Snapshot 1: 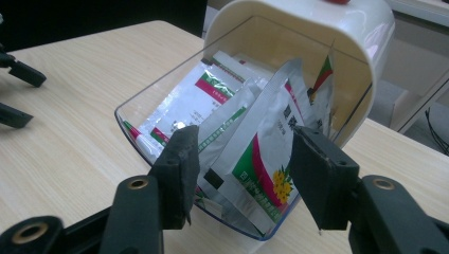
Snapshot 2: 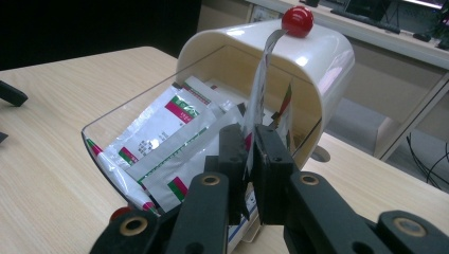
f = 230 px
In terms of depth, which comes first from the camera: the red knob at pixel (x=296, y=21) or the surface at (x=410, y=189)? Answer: The red knob at pixel (x=296, y=21).
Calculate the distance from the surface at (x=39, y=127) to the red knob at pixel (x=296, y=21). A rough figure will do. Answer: 37 cm.
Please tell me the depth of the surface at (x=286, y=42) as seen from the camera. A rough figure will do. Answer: 17 cm.
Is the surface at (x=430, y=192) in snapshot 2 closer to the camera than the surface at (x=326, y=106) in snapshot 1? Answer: Nope.
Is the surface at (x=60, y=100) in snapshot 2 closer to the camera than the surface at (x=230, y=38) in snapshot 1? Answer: Nope.
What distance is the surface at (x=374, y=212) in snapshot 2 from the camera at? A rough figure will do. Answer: 34 cm.
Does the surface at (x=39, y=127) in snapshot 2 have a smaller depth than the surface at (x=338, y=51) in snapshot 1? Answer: Nope.
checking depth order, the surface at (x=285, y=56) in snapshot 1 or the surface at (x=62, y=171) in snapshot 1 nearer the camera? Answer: The surface at (x=285, y=56) in snapshot 1.
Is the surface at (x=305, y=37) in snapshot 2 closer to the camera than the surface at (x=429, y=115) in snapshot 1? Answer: Yep.
